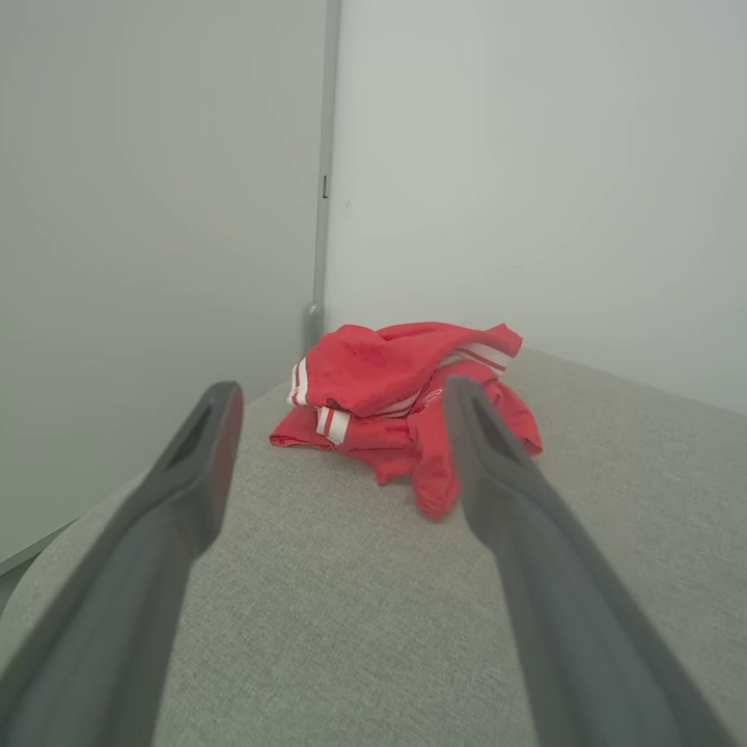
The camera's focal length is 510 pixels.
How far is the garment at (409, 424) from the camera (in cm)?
35.5
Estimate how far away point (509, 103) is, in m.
0.666
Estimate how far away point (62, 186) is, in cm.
50.3
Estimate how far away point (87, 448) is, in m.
0.625
